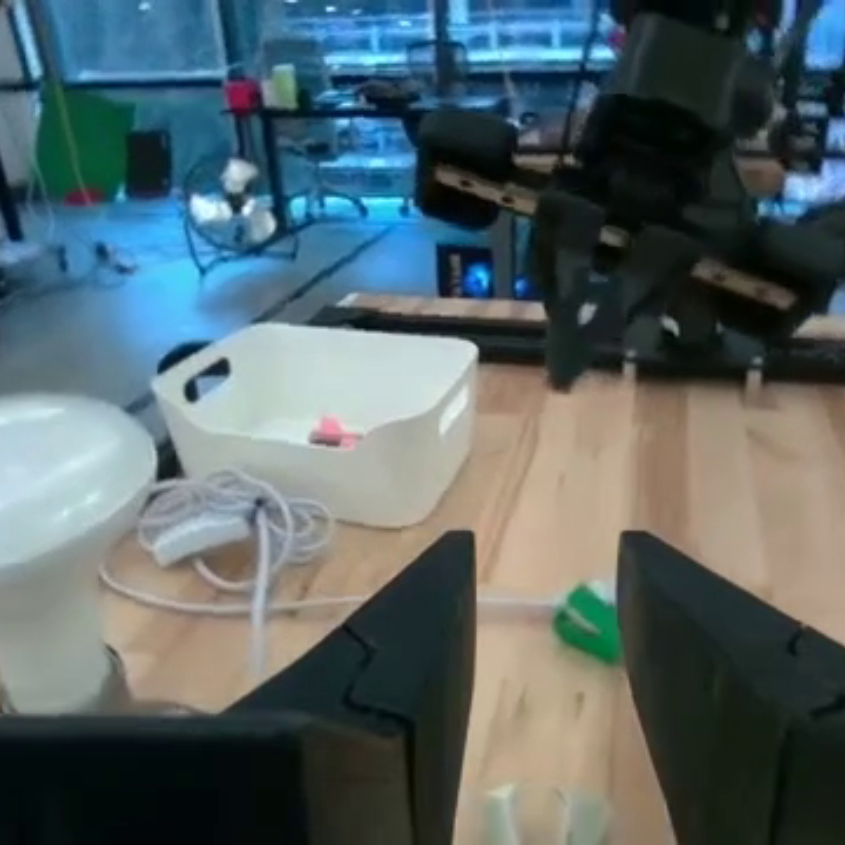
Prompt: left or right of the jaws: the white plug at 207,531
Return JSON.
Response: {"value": "left"}

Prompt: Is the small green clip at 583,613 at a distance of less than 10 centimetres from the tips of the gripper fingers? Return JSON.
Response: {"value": false}

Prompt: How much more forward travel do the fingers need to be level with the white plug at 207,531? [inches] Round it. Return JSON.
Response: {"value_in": 12}

